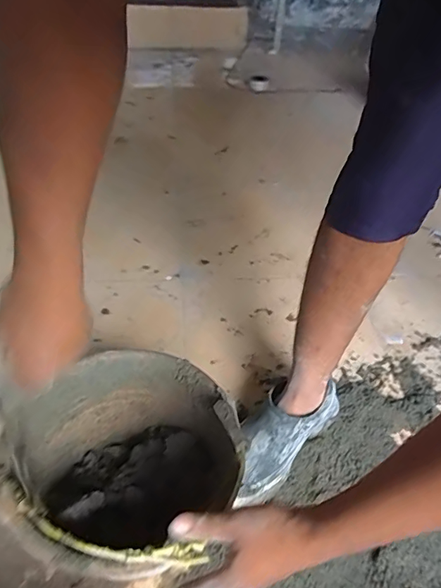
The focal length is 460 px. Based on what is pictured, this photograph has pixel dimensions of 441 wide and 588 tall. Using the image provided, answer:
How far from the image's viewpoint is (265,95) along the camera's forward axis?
2159 mm

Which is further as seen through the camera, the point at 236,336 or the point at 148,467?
the point at 236,336

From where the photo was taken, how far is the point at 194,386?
1.975ft

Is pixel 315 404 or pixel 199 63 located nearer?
pixel 315 404

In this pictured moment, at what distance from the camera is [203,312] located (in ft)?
3.23

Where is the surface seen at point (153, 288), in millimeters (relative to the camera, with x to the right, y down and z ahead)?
(-150, -9, 1049)

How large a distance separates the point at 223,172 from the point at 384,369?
0.89 meters

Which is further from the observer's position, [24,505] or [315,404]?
[315,404]

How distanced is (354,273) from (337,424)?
1.007ft

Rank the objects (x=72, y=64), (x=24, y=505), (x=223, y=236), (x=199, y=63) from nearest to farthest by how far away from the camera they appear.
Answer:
1. (x=72, y=64)
2. (x=24, y=505)
3. (x=223, y=236)
4. (x=199, y=63)

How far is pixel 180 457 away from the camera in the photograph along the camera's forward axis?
0.59 m

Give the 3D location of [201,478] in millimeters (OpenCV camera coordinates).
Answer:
(-24, 236, 566)

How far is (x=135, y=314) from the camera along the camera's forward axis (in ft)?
3.20

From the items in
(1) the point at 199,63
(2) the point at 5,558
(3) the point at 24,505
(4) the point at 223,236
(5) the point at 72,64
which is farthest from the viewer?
(1) the point at 199,63

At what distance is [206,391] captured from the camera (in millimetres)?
588

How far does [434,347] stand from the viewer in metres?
0.93

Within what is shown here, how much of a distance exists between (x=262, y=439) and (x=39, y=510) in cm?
33.9

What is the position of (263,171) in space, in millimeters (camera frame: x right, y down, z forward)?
(139, -377, 1504)

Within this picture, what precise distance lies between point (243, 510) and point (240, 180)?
123.3 centimetres

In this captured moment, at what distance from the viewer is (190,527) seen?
0.37m

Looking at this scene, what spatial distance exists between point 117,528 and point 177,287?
0.60m

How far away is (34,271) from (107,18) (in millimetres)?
187

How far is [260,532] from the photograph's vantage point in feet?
1.13
